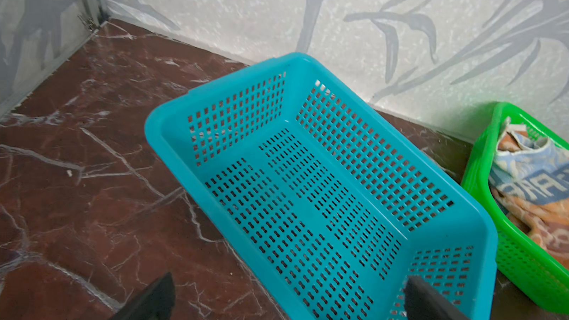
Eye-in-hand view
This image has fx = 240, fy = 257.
Lateral offset direction of the teal basket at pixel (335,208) relative to the TCP: left or right?
=> right
The teal basket: how far in front of the fingers, along the direction the hand points? Roughly is fine.
=> 23 cm
